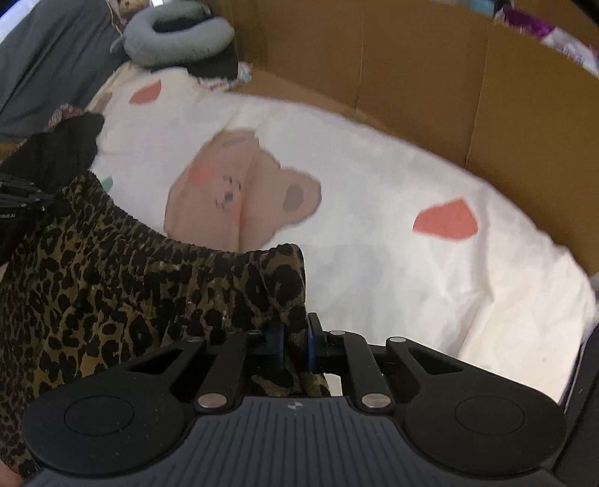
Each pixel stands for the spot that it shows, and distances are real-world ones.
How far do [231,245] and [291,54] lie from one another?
451 mm

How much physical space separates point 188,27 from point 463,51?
1.907ft

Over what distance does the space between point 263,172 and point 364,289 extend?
179 millimetres

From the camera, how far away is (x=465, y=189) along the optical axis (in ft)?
0.901

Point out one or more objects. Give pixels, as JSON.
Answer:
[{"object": "leopard-print garment", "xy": [112, 292]}]

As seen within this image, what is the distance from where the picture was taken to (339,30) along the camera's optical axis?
1.094 feet

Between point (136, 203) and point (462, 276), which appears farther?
point (136, 203)

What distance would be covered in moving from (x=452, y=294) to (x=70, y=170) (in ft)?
1.890

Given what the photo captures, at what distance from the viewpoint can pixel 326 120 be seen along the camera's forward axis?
372 millimetres

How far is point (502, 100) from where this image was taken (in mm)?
200

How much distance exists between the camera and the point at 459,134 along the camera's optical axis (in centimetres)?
28.4

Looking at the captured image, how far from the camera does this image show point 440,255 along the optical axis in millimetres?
234

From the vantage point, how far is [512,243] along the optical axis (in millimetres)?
224

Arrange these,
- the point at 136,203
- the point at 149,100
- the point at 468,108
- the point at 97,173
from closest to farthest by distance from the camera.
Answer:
the point at 468,108 < the point at 136,203 < the point at 97,173 < the point at 149,100

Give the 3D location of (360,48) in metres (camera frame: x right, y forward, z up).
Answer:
(0.093, 0.329, 0.312)

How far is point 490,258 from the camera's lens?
21.9cm

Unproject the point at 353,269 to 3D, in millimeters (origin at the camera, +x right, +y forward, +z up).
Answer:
(47, 236, -12)

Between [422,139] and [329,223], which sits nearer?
[329,223]
